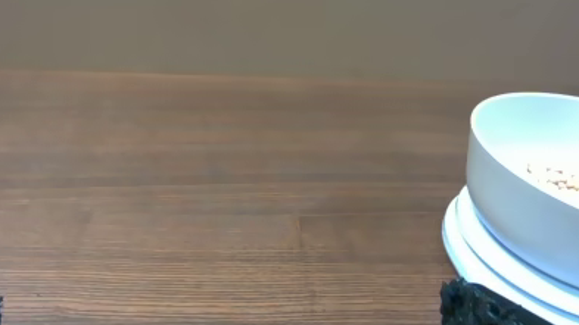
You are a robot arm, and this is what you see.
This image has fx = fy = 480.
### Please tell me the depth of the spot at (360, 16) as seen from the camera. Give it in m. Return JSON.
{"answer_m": 0.593}

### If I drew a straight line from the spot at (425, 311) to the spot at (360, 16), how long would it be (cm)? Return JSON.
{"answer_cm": 38.5}

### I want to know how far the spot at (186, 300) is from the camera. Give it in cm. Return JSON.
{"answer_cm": 30.2}

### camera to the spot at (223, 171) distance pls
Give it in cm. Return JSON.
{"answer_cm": 42.6}

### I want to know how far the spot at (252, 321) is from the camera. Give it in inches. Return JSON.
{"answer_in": 11.7}

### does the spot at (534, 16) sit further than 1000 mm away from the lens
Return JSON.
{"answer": false}

